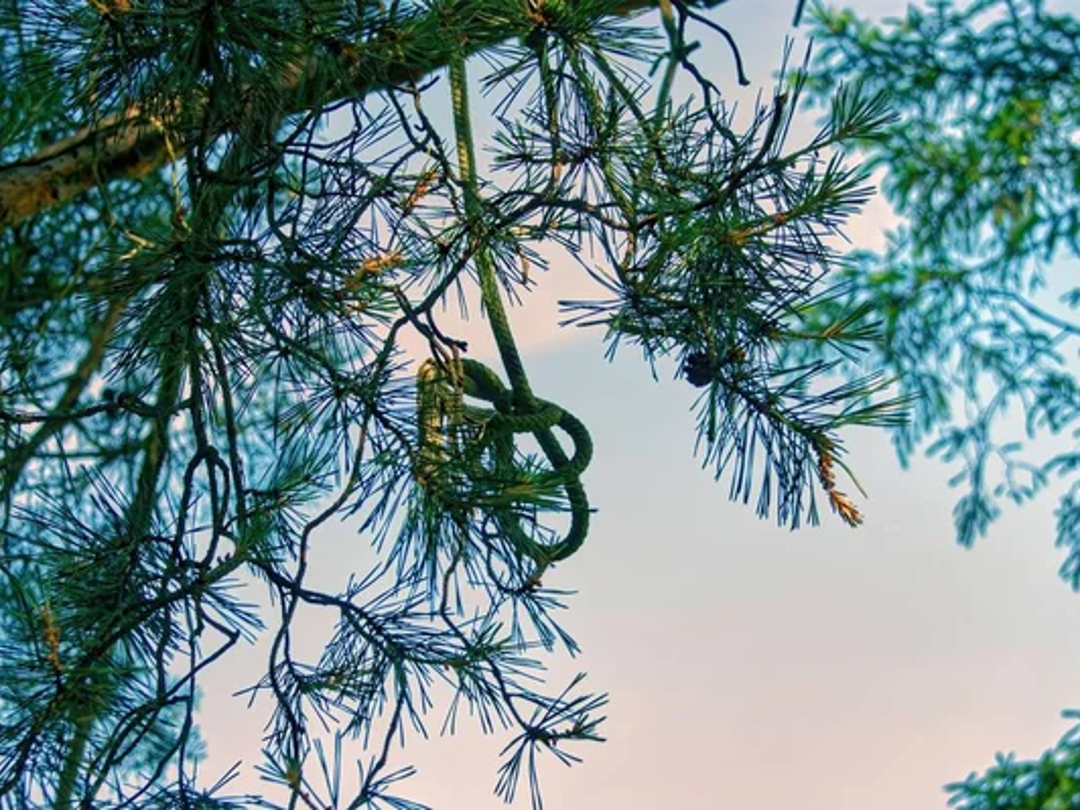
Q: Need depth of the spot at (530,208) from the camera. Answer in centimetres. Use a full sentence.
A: The camera sees the spot at (530,208) at a depth of 204.8 centimetres.
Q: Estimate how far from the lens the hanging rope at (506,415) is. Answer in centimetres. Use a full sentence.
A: The camera sees the hanging rope at (506,415) at a depth of 209.5 centimetres.
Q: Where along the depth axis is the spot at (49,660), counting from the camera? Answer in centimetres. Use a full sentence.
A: The spot at (49,660) lies at roughly 211.1 centimetres from the camera.
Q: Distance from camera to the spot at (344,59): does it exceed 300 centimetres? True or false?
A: False
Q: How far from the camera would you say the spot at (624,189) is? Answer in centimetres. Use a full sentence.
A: The estimated depth of the spot at (624,189) from the camera is 210.1 centimetres.
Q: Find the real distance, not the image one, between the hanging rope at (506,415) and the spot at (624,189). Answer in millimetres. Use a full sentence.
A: The actual distance between the hanging rope at (506,415) and the spot at (624,189) is close to 239 millimetres.
